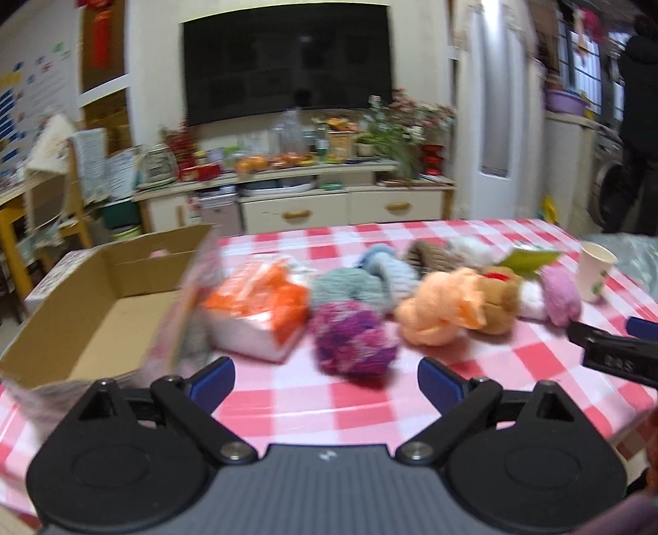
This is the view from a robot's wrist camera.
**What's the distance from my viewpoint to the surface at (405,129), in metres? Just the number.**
1.355

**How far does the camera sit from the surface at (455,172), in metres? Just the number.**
1.410

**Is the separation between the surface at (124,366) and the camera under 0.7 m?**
yes

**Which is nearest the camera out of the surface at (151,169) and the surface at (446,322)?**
surface at (446,322)

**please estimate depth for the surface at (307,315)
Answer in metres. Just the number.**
0.328

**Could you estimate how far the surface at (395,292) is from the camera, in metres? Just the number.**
0.332

